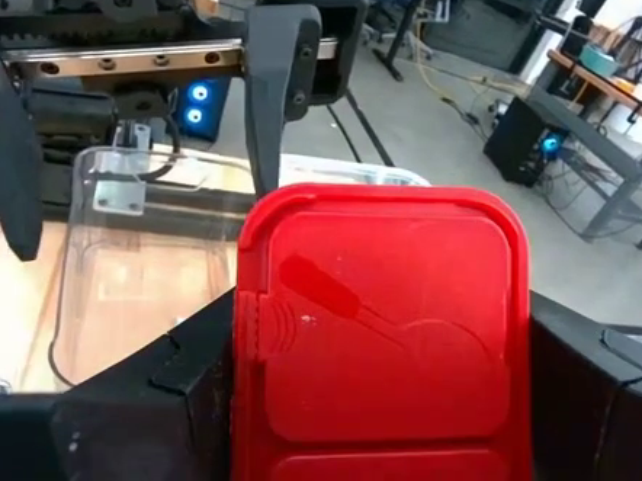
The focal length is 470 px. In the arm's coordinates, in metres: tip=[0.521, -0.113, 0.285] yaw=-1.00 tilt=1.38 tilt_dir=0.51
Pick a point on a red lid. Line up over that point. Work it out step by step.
Red lid: at (384, 380)
Going straight down, the gripper lands: below the picture
Gap right in the picture ≈ -0.006 m
Gap up in the picture ≈ -0.034 m (measured in the arm's xy plane; from this camera angle, the point appears above the landing spot)
Picture right, in the arm's axes = (cos(yaw), sin(yaw)) = (cos(-1.00), sin(-1.00)) = (0.540, -0.841)
Picture up, in the arm's axes = (-sin(yaw), cos(yaw)) = (0.841, 0.540)
Move = gap right × picture right + gap up × picture up = -0.006 × (0.540, -0.841) + (-0.034) × (0.841, 0.540) = (-0.032, -0.013) m
Goal = tip + move = (0.521, -0.113) + (-0.032, -0.013) = (0.489, -0.126) m
Length of the move = √((-0.032)² + (-0.013)²) = 0.035 m
Already lined up (within 0.02 m)? 0.035 ≥ 0.02, so no
